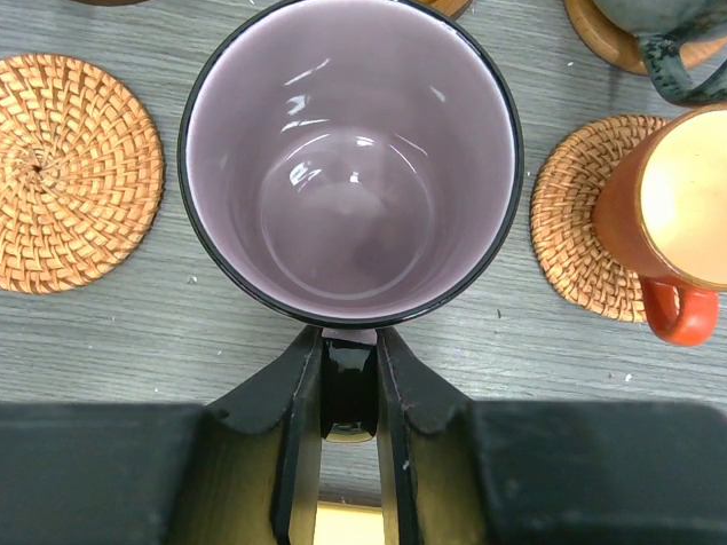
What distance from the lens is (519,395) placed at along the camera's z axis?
21.0 cm

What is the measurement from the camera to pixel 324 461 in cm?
20.3

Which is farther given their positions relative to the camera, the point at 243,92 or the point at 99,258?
the point at 99,258

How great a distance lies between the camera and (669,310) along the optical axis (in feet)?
0.546

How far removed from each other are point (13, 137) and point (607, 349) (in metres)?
0.288

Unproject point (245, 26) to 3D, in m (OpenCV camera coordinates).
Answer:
(-0.031, -0.064, 0.116)

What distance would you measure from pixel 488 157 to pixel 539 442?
104 millimetres

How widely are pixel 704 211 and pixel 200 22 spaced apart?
0.731ft

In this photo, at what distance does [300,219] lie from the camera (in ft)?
0.508

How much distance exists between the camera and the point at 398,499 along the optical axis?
62 mm

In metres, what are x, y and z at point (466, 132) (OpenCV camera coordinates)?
(0.030, -0.041, 0.131)

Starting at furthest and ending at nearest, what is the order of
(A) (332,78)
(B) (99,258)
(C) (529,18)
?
1. (C) (529,18)
2. (B) (99,258)
3. (A) (332,78)

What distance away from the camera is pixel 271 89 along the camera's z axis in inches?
5.27

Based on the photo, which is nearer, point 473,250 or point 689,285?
point 473,250

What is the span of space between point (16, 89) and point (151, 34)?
0.064 metres

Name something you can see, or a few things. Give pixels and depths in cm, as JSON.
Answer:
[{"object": "bare woven coaster", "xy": [71, 170], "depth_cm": 19.8}, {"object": "purple-grey cup", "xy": [352, 158], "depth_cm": 15.7}, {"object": "small brown cup", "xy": [672, 215], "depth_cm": 15.6}, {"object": "wooden coaster", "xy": [598, 38], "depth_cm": 21.2}, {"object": "grey-green cup", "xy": [661, 26], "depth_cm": 18.2}]

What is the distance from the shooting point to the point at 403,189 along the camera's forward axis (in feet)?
0.513

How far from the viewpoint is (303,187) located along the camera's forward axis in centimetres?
15.6
